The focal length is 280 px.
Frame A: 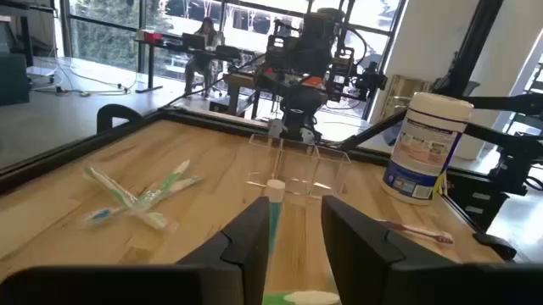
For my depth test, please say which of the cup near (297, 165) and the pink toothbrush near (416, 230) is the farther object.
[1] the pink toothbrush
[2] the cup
2
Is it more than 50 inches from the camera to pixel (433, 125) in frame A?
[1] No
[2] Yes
1
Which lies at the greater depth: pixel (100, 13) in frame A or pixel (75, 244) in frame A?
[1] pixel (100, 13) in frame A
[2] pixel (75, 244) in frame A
1
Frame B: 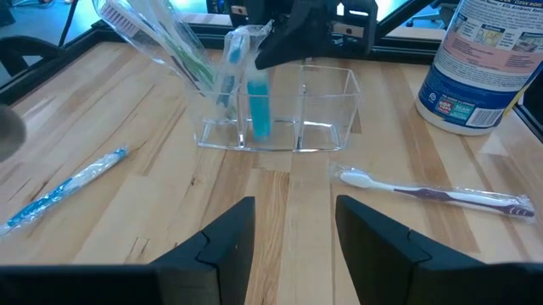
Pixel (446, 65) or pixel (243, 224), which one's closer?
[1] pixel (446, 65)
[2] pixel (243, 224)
2
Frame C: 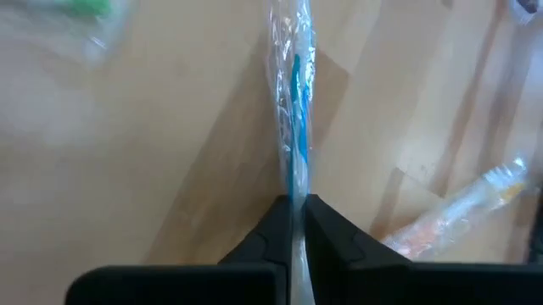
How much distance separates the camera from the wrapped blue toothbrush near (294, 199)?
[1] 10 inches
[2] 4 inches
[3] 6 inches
2
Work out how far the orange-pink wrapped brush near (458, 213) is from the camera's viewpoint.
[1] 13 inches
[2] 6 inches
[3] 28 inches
2
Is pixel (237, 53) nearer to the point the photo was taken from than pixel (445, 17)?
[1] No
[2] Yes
2
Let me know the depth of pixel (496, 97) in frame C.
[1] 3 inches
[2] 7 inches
2
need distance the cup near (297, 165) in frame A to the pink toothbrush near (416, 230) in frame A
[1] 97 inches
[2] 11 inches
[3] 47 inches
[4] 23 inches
2
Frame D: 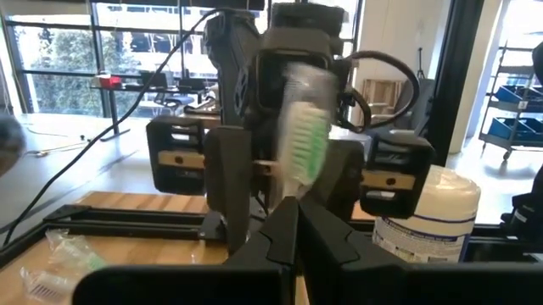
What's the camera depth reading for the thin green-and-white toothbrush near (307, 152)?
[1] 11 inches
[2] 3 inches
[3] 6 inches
3
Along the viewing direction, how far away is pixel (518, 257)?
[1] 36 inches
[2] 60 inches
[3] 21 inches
3
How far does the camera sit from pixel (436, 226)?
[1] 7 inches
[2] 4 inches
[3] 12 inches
3
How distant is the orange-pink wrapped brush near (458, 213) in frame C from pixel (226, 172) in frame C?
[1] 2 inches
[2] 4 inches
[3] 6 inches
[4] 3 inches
3
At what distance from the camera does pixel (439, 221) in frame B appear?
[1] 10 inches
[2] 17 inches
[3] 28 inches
1
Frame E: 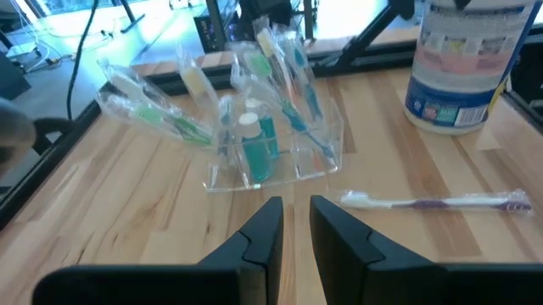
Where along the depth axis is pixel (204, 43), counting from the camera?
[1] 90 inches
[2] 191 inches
1
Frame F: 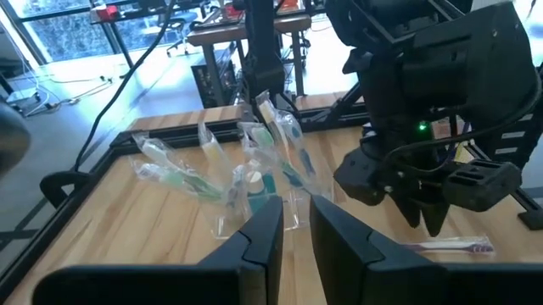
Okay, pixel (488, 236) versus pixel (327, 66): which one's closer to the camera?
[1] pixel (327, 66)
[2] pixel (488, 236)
2
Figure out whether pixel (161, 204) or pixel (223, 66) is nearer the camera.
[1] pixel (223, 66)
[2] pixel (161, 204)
2
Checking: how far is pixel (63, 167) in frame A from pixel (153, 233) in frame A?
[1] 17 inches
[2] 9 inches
2
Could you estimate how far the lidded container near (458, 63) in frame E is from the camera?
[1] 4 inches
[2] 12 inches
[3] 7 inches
2
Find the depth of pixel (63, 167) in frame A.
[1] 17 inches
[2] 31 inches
1
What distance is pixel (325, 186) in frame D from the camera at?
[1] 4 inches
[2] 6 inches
2
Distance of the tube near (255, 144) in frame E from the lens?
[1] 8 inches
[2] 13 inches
2
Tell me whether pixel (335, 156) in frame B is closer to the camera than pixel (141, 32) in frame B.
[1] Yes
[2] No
2
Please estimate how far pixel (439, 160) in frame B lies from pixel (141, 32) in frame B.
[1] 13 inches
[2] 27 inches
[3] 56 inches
1
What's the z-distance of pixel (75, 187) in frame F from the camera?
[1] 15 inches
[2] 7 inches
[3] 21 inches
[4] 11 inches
3
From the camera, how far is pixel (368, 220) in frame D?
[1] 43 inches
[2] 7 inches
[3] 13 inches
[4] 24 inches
4
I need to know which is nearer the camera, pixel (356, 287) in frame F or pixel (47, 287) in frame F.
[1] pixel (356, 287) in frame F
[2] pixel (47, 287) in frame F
2
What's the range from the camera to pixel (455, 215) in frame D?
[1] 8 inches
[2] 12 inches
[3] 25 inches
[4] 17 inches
2
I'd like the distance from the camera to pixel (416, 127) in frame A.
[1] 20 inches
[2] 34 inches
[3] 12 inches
1
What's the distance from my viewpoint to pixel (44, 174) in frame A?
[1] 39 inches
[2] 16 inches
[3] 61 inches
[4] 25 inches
2
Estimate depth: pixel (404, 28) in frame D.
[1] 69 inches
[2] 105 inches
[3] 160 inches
3
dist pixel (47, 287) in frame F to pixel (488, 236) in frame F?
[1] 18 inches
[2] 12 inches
1
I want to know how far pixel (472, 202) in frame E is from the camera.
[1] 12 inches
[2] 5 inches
1
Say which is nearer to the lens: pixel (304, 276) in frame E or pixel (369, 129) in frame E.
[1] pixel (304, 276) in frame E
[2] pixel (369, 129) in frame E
1
